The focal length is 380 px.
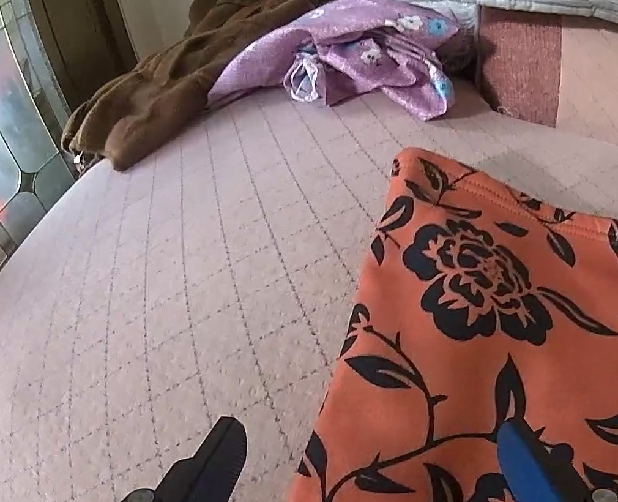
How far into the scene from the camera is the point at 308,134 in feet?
1.182

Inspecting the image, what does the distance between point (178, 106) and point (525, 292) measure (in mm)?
421

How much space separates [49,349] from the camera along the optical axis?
0.764ft

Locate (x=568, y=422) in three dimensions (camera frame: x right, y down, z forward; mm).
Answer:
(99, 63, 107)

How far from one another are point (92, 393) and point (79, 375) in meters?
0.023

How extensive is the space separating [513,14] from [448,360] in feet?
1.373

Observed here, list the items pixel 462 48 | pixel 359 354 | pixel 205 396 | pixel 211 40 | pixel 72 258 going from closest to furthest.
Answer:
pixel 359 354 < pixel 205 396 < pixel 72 258 < pixel 462 48 < pixel 211 40

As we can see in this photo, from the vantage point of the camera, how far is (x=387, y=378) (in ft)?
0.422

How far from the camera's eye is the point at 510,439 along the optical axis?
0.082 meters

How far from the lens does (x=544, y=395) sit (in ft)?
0.380

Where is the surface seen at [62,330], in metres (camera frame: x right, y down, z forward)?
(-0.197, 0.051, 0.243)

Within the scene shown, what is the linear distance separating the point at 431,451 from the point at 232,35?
523mm

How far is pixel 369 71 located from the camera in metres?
0.342

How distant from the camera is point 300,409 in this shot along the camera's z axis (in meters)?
0.164

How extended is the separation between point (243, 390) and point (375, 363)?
3.07 inches

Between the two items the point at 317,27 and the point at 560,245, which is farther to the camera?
the point at 317,27

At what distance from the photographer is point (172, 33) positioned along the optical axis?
0.792 meters

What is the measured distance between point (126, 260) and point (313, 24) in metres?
0.283

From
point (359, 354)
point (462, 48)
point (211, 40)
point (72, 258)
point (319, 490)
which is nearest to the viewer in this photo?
point (319, 490)

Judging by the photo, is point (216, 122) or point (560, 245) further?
point (216, 122)

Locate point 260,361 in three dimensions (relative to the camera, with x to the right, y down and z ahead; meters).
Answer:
(-0.026, 0.056, 0.188)

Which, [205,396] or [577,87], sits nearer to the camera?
[205,396]

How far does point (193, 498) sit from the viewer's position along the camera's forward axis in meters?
0.069
